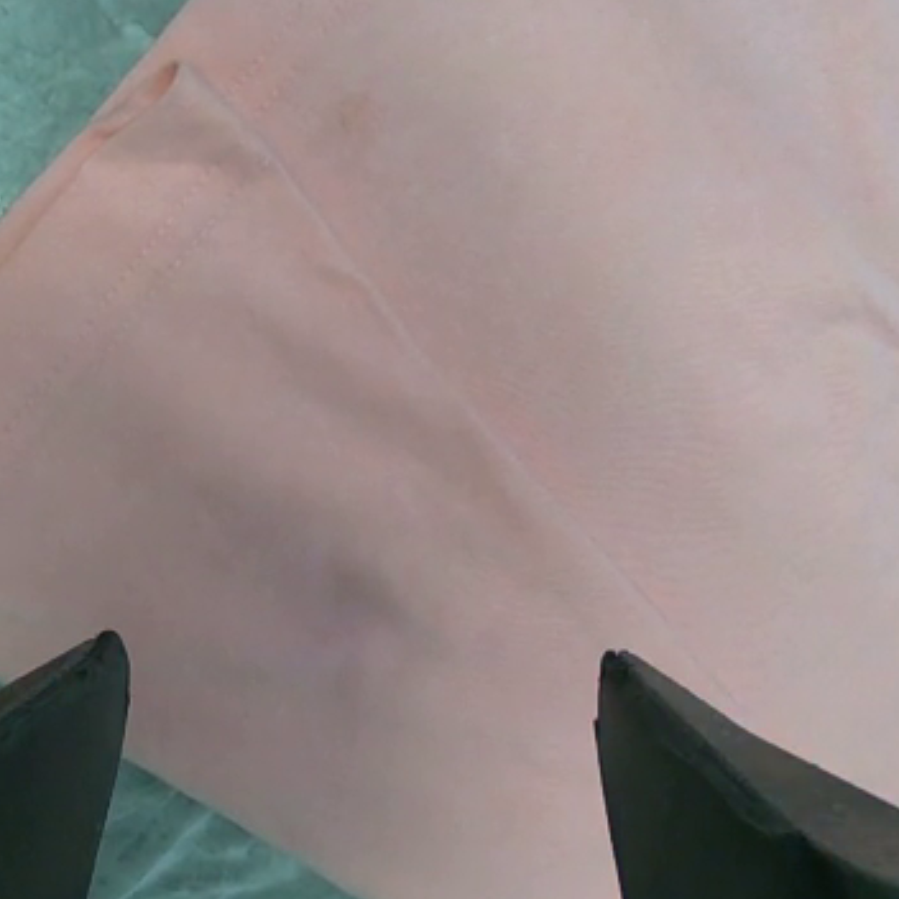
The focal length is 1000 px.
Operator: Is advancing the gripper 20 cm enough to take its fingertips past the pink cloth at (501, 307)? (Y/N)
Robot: Y
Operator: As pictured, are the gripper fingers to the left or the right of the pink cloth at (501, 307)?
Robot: left
